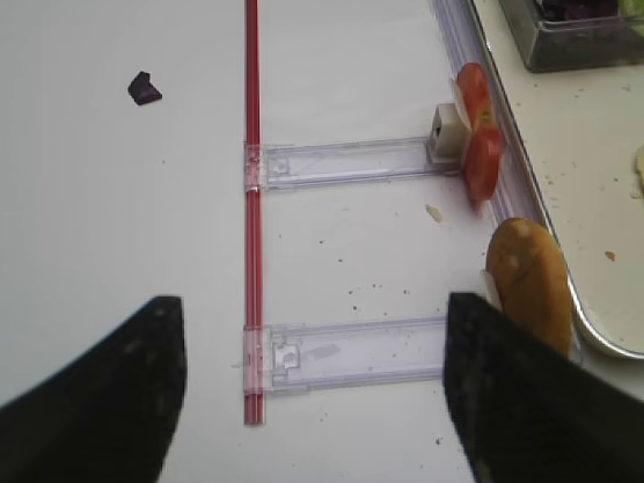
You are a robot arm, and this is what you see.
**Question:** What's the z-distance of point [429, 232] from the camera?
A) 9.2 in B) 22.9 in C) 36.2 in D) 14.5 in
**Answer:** D)

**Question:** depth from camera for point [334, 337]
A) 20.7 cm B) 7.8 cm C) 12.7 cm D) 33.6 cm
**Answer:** D)

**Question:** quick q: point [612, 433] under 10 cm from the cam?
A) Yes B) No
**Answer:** A)

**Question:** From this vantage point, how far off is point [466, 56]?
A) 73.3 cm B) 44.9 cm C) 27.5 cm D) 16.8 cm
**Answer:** B)

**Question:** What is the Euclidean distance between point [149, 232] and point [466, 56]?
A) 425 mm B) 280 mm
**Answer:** B)

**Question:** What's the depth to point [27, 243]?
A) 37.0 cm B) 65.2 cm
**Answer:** A)

